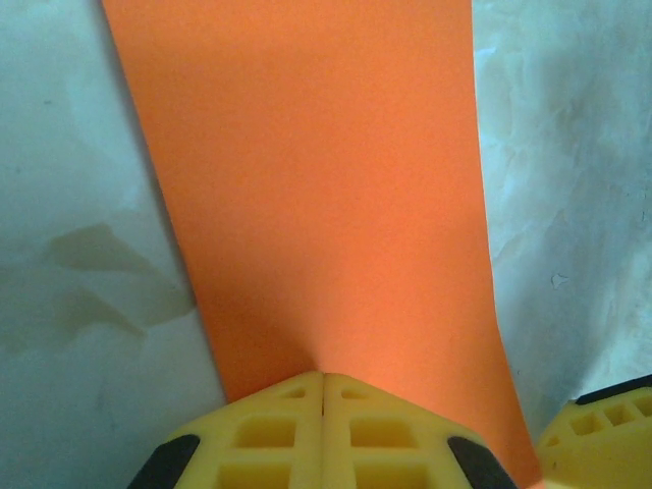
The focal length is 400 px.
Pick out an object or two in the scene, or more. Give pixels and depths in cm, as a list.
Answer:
- orange paper (316,183): 8.8 cm

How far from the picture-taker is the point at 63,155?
60 mm

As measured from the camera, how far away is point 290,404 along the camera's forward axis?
0.075m

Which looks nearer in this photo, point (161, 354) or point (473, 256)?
point (161, 354)

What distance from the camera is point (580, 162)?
17.2 centimetres

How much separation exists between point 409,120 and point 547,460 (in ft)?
0.461

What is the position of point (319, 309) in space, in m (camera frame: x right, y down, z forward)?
(0.000, 0.014, 0.092)

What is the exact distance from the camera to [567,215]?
0.171 m

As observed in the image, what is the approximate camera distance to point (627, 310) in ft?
0.774

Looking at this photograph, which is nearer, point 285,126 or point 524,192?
point 285,126

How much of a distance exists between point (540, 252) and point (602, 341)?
0.329ft

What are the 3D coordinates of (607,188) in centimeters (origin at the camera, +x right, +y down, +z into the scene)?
(14.2, -2.9, 19.5)

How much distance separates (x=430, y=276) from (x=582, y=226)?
0.111 m

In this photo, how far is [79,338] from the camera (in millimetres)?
64

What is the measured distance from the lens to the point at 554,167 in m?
0.158

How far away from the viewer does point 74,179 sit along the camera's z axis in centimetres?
6.1

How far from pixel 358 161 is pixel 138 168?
4.9 cm

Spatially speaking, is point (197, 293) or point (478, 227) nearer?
point (197, 293)
